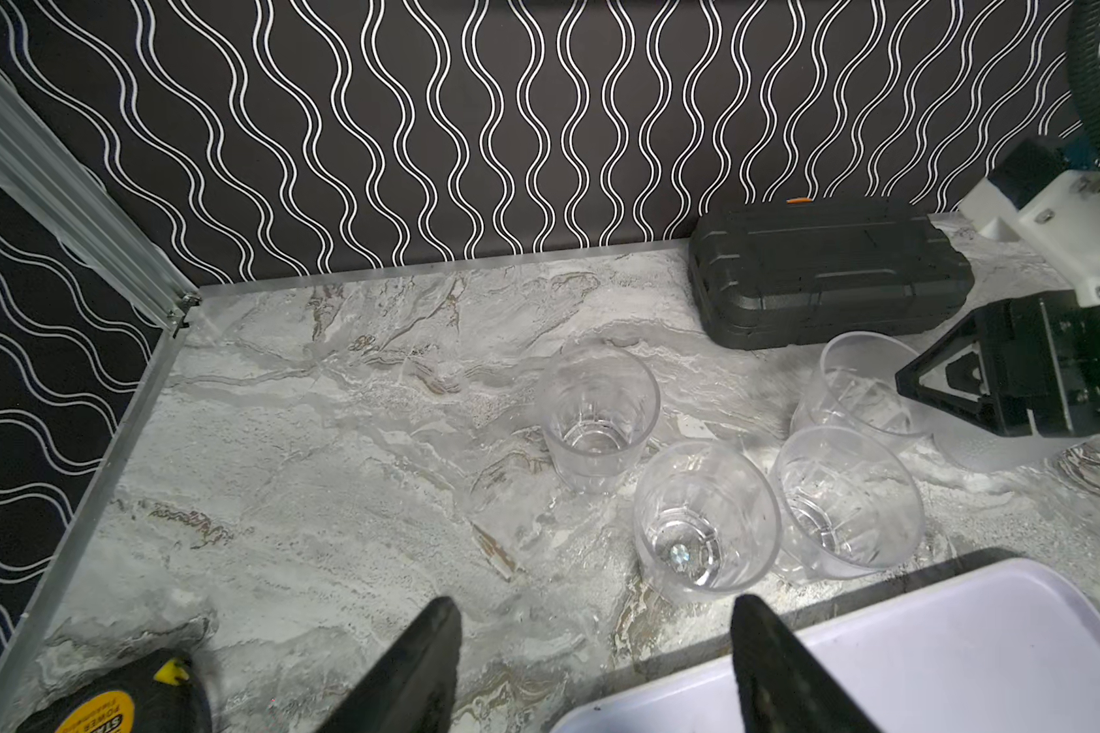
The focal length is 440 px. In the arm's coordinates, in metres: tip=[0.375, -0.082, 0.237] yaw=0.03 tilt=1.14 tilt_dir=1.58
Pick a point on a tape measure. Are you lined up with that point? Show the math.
Tape measure: at (115, 732)
Spot straight below the gripper: (587, 698)
Error right in the image ≈ -0.246 m
Error up in the image ≈ -0.016 m
Image right, in the arm's axes = (cos(yaw), sin(yaw)) = (cos(0.03), sin(0.03)) = (1.000, 0.030)
Image up, in the arm's axes = (-sin(yaw), cos(yaw)) = (-0.030, 1.000)
Move = error right × image right + error up × image up = -0.246 × (1.000, 0.030) + (-0.016) × (-0.030, 1.000) = (-0.246, -0.023) m
New position = tip + move = (0.375, -0.082) + (-0.246, -0.023) = (0.129, -0.105) m
Length of the move = √((-0.246)² + (-0.023)²) = 0.247 m
Lined up (within 0.02 m)? 0.247 ≥ 0.02, so no
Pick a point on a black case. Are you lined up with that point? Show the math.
Black case: at (798, 273)
Spot straight below the gripper: (587, 698)
Error right in the image ≈ 0.186 m
Error up in the image ≈ 0.292 m
Image right, in the arm's axes = (cos(yaw), sin(yaw)) = (cos(0.03), sin(0.03)) = (1.000, 0.030)
Image up, in the arm's axes = (-sin(yaw), cos(yaw)) = (-0.030, 1.000)
Move = error right × image right + error up × image up = 0.186 × (1.000, 0.030) + 0.292 × (-0.030, 1.000) = (0.177, 0.298) m
New position = tip + move = (0.375, -0.082) + (0.177, 0.298) = (0.552, 0.216) m
Length of the move = √(0.177² + 0.298²) = 0.347 m
Lined up (within 0.02 m)? 0.347 ≥ 0.02, so no
